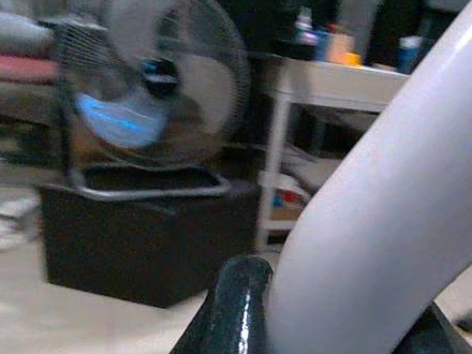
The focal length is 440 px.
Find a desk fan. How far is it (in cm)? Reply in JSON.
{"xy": [156, 77], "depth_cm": 97.0}
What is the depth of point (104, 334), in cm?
101.6
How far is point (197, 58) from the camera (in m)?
1.015
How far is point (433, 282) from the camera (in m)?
0.060
